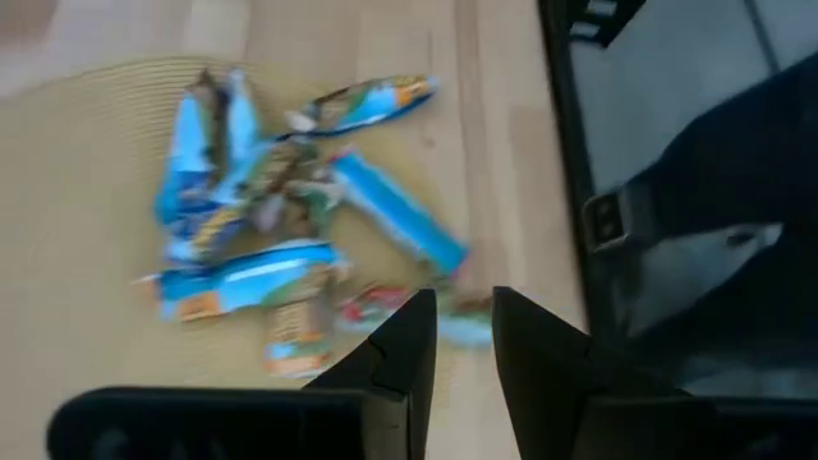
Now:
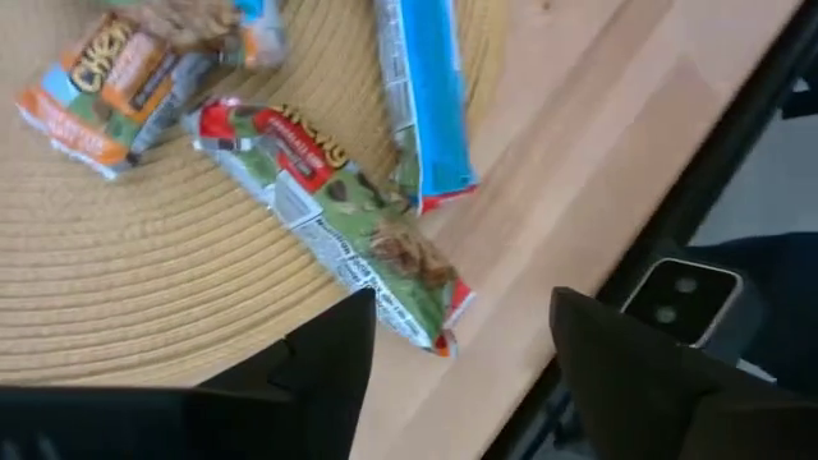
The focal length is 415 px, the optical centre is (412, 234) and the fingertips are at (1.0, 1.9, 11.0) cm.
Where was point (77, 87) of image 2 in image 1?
[290, 343]
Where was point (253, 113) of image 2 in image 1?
[364, 296]
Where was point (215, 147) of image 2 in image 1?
[356, 323]
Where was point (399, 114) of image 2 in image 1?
[410, 248]
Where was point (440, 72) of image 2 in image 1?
[413, 214]
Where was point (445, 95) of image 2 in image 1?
[423, 221]
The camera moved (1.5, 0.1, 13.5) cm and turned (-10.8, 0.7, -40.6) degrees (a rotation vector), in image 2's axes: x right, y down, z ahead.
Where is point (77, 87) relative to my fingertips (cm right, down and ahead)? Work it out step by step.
Match in image 1: (290, 343)
Lens distortion: small
With the camera's turn undone = (290, 343) rotated by (10.8, -0.7, 40.6) degrees = (271, 163)
Parallax in x = 271 - 77 = 194 px
Pixels from centre = 271 - 412 = -141 px
Depth = (focal length * move right - pixels from centre * move ahead) / parallax = (415 * 1.5 - (-141) * 13.5) / 194 = (622.5 - (-1903.5)) / 194 = 2526 / 194 = 13.0 cm
Right of the camera ≈ -10.7 cm
Down from the camera ≈ -4.7 cm
Offset = (right, down, depth) - fingertips = (-10.7, -4.7, 13.0) - (1.0, 1.9, 11.0) = (-11.7, -6.6, 2.0) cm
Would closing now pinch that exact spot? no
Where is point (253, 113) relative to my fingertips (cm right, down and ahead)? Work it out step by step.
Match in image 1: (364, 296)
Lens distortion: small
With the camera's turn undone = (364, 296) rotated by (10.8, -0.7, 40.6) degrees = (357, 176)
Parallax in x = 357 - 253 = 104 px
Pixels from centre = 357 - 412 = -55 px
Depth = (focal length * move right - pixels from centre * move ahead) / parallax = (415 * 1.5 - (-55) * 13.5) / 104 = (622.5 - (-742.5)) / 104 = 1365 / 104 = 13.1 cm
Right of the camera = (x - centre x) * depth / focal length = (253 - 412) * 13.1 / 415 = -5.0 cm
Down from the camera = (y - centre y) * depth / focal length = (113 - 234) * 13.1 / 415 = -3.8 cm
Offset = (right, down, depth) - fingertips = (-5.0, -3.8, 13.1) - (1.0, 1.9, 11.0) = (-6.0, -5.7, 2.1) cm
Would closing now pinch that exact spot? no
